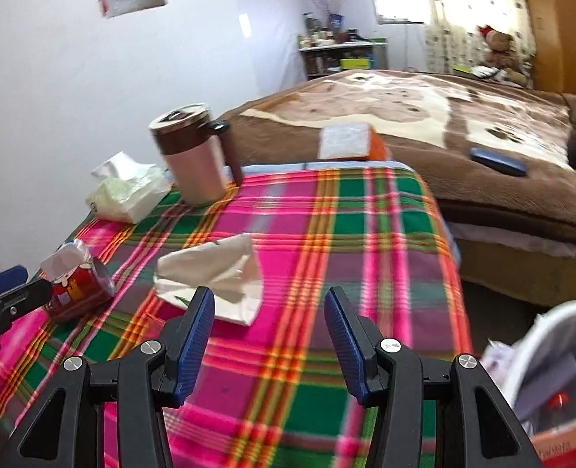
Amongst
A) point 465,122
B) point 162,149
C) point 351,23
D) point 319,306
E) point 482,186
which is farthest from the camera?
point 351,23

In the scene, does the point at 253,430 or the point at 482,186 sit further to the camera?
the point at 482,186

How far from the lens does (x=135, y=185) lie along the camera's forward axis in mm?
365

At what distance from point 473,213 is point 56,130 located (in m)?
1.458

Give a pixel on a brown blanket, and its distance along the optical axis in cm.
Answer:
[450, 118], 69.1 cm

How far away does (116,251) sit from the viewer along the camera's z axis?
32.2 cm

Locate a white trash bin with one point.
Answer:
(574, 376)

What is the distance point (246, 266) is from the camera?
22.5cm

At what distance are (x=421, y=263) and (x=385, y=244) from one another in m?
0.041

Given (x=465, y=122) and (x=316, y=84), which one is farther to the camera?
(x=316, y=84)

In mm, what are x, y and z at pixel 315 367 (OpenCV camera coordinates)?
(21, 92, 173)

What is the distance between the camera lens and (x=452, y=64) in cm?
169.0

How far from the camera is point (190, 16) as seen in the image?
45.74 inches

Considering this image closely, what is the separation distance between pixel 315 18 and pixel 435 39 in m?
1.138

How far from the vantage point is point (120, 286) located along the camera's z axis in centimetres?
26.8

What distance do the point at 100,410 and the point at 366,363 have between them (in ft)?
0.273

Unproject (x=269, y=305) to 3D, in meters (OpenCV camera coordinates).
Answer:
(-0.015, 0.060, 0.223)

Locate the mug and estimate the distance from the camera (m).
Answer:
(195, 154), 0.326 m

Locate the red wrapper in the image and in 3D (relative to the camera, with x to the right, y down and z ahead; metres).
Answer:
(79, 287), at (-0.212, 0.057, 0.218)

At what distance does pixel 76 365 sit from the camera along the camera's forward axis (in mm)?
57

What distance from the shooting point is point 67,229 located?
988mm
